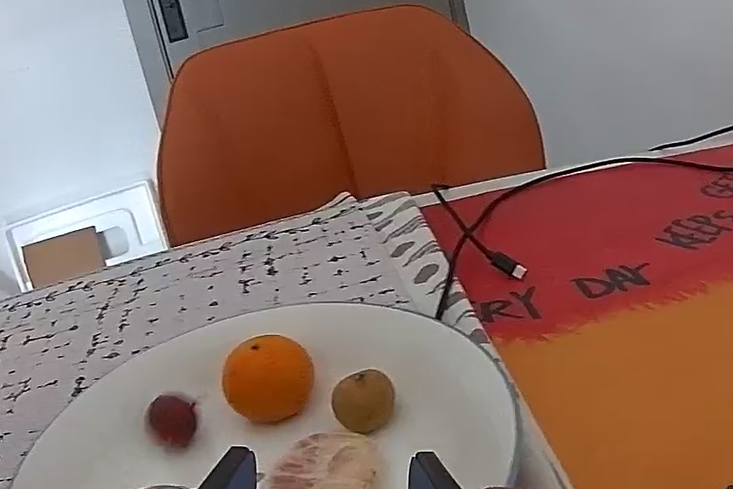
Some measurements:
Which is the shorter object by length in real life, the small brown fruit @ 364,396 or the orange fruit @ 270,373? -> the small brown fruit
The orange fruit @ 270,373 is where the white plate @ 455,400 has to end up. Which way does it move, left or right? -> left
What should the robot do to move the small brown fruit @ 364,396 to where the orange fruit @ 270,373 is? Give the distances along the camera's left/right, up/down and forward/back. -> left 41 mm, up 8 mm and forward 16 mm
